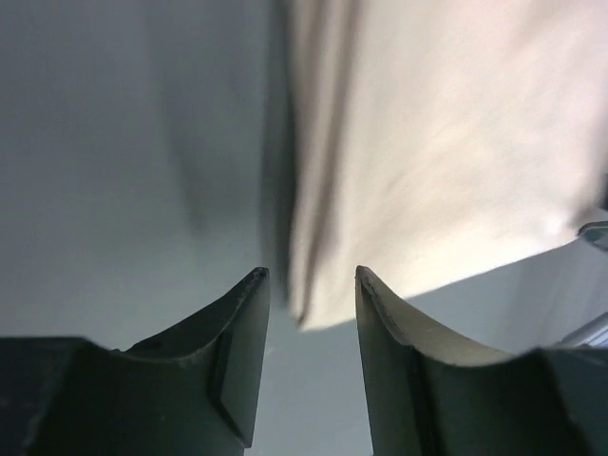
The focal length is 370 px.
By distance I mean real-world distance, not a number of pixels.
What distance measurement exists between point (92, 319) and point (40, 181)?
62 millimetres

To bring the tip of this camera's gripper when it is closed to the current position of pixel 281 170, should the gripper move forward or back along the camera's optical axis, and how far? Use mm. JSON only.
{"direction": "forward", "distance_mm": 22}

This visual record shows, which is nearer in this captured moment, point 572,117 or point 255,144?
point 255,144

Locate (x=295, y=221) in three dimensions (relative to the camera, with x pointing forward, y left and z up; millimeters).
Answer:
(179, 6, 3)

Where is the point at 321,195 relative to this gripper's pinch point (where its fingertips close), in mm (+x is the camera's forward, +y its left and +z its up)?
(19, -5, 34)

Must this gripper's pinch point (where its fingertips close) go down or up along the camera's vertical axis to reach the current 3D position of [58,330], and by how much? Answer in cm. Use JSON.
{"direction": "down", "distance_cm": 2.2}

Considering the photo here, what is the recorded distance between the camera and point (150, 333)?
0.566 ft

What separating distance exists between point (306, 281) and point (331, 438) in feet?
0.59

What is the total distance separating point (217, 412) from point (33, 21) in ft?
0.40

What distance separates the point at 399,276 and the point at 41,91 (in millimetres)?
182

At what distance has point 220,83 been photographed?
14.1 cm

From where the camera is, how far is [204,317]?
0.09 metres

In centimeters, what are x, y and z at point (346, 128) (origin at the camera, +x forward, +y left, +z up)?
(15.1, -1.5, 4.1)

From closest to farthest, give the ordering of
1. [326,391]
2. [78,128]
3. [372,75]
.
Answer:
[78,128]
[372,75]
[326,391]

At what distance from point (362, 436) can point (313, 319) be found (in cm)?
18.7

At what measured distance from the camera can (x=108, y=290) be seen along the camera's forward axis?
0.15 metres

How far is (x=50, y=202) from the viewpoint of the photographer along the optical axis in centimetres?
13.0

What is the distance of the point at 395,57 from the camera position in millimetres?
145

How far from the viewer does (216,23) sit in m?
0.13

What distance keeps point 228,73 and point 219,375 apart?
0.368 feet

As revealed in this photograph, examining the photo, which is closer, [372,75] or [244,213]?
[372,75]

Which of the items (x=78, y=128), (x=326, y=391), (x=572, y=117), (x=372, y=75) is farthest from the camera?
(x=326, y=391)

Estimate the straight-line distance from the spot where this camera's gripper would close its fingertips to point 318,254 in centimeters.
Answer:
3.3

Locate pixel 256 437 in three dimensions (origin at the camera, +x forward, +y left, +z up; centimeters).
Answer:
(24.6, 3.5, -14.0)

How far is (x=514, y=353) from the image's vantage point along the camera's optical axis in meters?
0.43

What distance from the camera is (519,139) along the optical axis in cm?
21.1

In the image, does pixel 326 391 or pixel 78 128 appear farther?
pixel 326 391
